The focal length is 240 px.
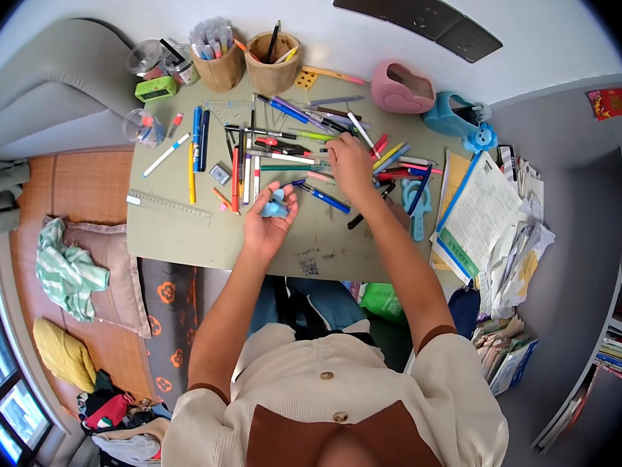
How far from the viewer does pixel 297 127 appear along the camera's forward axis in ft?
1.428

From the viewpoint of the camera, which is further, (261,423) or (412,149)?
(412,149)

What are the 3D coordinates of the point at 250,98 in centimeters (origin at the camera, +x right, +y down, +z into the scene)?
(-11.9, -27.1, 41.3)

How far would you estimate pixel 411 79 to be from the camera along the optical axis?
15.06 inches

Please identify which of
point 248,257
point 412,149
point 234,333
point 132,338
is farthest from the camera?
point 132,338

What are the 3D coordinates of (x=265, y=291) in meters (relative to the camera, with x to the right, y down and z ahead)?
(-0.120, 0.156, 0.619)

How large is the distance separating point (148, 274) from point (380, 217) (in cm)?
77.1

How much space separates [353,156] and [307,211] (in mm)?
147

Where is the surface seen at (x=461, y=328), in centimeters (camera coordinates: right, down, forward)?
(43.3, 26.8, 54.6)

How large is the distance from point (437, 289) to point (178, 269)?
80.7 cm

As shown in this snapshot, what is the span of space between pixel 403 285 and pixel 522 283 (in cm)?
62.4

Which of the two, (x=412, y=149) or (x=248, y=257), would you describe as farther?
(x=412, y=149)

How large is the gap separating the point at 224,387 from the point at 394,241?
13.58 inches

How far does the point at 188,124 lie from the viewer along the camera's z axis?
1.303ft

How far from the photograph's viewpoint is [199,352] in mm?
289

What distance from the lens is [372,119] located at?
18.12 inches

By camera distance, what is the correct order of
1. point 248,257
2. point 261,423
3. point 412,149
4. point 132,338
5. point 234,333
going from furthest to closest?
point 132,338 > point 412,149 > point 248,257 > point 234,333 > point 261,423

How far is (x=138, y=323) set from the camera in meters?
0.662

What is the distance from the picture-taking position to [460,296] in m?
0.545

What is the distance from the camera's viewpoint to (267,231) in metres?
0.398

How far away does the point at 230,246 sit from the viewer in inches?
17.38

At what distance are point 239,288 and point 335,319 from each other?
7.55 inches

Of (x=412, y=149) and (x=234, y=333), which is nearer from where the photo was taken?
(x=234, y=333)
